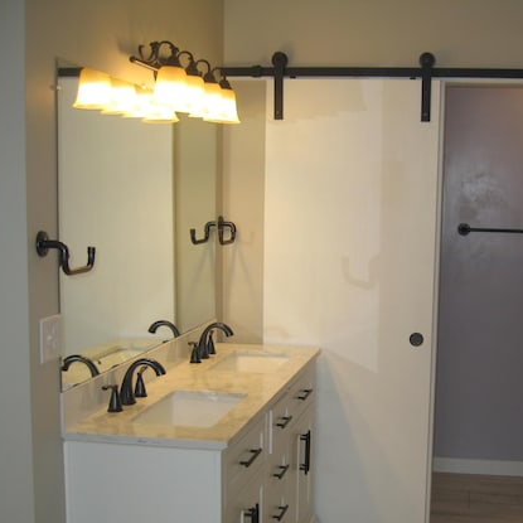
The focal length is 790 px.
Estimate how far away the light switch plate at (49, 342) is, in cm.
215.0
